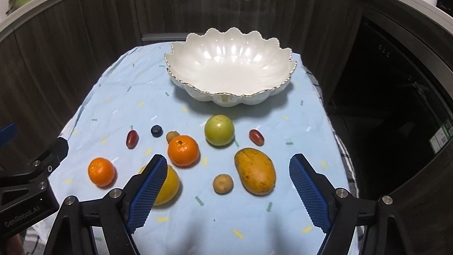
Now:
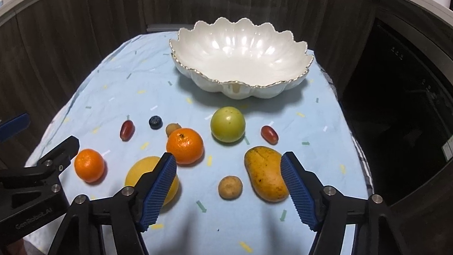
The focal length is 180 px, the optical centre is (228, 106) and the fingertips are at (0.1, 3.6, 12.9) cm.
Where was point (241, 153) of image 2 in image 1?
[232, 154]
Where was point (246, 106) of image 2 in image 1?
[236, 112]
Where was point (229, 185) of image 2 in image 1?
[221, 182]
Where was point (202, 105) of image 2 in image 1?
[197, 113]
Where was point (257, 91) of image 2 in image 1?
[243, 99]
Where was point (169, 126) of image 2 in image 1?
[169, 134]
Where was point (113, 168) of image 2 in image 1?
[122, 173]
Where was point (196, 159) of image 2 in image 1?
[193, 161]
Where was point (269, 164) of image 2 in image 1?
[254, 163]
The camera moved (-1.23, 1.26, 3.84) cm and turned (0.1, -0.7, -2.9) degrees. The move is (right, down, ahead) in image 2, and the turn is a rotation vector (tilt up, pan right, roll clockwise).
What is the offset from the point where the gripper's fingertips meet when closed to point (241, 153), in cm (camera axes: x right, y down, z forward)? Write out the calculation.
Match in image 1: (232, 154)
Lens distortion: small
Without the rotation = (232, 154) rotated by (-0.1, 0.7, 2.9) degrees = (232, 155)
Shift in x = 232 − 241 = -9 px, too small to triangulate
Estimated depth ≈ 23.8 cm
Right of the camera ≈ 1.9 cm
Down from the camera ≈ 6.3 cm
From the fingertips = (right, down, depth) − fingertips = (1.9, 6.3, 23.8) − (0.1, 3.6, 12.9) = (1.8, 2.7, 10.9) cm
Is that point where the fingertips would close? no
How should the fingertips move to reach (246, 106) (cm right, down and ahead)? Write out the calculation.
Match in image 1: (236, 112)
Lens distortion: small
Without the rotation = (236, 112) rotated by (-0.1, 0.7, 2.9) degrees = (238, 113)
Shift in x = 238 − 246 = -8 px, too small to triangulate
Estimated depth ≈ 30.4 cm
Right of the camera = (x − centre x) × depth / focal length = (246 − 228) × 30.4 / 180 = 3.0 cm
Down from the camera = (y − centre y) × depth / focal length = (106 − 106) × 30.4 / 180 = 0.0 cm
From the fingertips = (right, down, depth) − fingertips = (3.0, 0.0, 30.4) − (0.1, 3.6, 12.9) = (2.9, -3.6, 17.5) cm
Is that point where the fingertips would close? no
